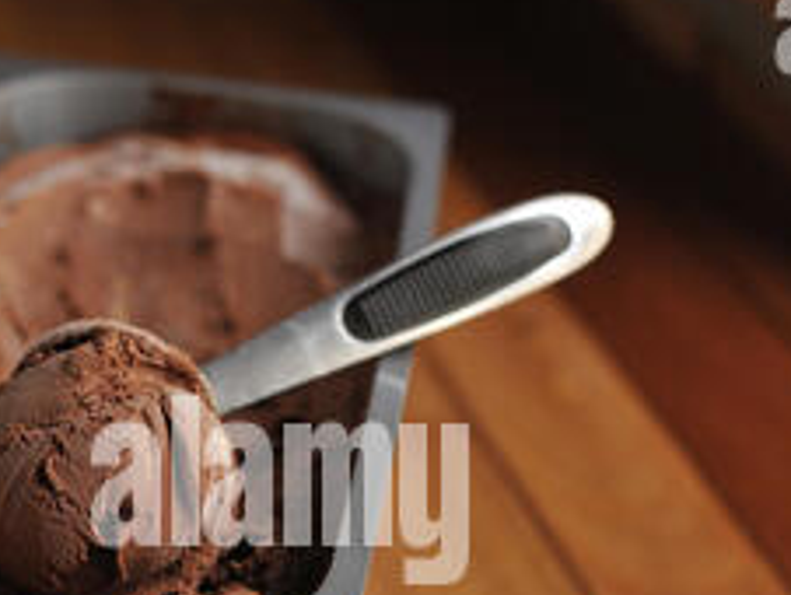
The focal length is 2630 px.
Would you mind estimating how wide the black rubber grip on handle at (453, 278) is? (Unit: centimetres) about 1.5 centimetres
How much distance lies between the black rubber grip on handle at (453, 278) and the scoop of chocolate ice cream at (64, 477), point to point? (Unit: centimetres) about 11.7 centimetres
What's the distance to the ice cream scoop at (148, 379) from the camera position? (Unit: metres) about 0.612 metres
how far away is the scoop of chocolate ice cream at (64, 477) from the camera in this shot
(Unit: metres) about 0.592 metres
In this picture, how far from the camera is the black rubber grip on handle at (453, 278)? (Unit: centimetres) about 64.5 centimetres
